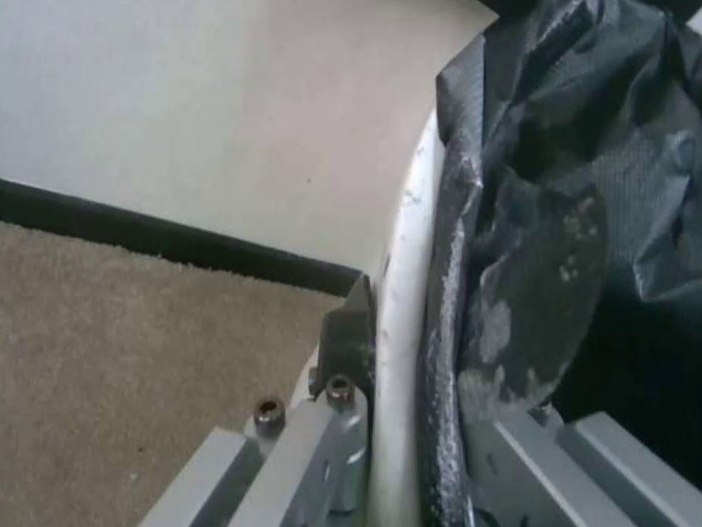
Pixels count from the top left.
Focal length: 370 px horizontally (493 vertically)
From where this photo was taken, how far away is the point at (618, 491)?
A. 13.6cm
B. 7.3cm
B
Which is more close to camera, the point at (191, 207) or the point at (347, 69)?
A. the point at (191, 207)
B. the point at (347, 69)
B
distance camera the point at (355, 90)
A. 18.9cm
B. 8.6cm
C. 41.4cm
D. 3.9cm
C
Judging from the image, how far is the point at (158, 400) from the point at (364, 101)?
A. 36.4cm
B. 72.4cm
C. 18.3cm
A
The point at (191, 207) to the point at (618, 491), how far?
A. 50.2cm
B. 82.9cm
A
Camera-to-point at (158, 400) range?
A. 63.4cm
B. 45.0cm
B
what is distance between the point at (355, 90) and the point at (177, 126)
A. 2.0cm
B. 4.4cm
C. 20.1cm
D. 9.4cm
C
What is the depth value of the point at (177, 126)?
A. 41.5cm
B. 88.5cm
A
